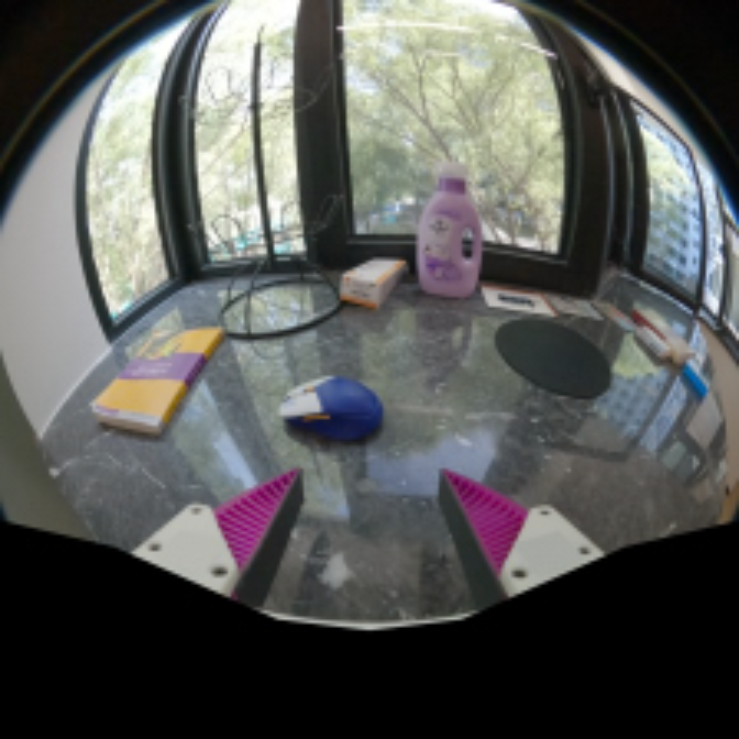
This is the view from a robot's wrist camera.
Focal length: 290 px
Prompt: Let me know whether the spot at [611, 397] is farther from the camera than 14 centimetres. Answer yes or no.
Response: yes

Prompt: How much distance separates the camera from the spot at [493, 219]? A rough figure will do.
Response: 58 centimetres

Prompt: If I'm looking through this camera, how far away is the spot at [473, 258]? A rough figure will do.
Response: 52 centimetres

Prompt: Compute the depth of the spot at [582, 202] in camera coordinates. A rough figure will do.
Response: 42 centimetres

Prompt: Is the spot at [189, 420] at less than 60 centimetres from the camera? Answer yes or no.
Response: yes

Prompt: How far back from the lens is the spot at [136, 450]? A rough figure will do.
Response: 26 centimetres

